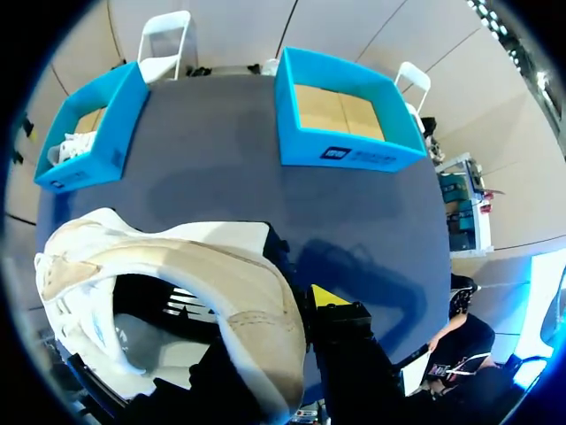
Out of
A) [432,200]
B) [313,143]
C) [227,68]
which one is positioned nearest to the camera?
[313,143]

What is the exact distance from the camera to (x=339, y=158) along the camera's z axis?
40.2cm

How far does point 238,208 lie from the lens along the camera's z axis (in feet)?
1.224

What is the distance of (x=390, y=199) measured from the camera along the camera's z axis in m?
0.497

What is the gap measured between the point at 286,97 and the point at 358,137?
0.571ft

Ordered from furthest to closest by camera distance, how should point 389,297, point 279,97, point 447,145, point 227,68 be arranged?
point 447,145
point 227,68
point 389,297
point 279,97

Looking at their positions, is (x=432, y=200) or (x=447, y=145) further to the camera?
(x=447, y=145)

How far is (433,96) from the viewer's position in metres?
1.491

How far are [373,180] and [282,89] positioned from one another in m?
0.342

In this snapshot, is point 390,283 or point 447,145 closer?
point 390,283

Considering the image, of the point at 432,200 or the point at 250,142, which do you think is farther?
the point at 432,200

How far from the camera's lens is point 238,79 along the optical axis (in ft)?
1.404

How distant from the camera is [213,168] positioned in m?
0.370

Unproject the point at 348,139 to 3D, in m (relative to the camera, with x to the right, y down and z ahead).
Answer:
(0.099, -0.148, 0.322)

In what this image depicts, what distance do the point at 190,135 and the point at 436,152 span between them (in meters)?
2.189

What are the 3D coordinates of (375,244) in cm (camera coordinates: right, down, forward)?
(20.9, 7.1, 45.5)

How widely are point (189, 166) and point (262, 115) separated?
0.223 metres

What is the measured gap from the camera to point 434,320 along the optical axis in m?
0.495

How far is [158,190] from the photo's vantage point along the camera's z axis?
325 millimetres

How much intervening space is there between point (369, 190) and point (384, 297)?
297 millimetres

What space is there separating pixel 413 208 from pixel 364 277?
0.969 ft

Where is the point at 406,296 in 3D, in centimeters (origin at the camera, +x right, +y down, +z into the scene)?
(34.1, 24.1, 46.4)

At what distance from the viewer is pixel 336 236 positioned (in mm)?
425
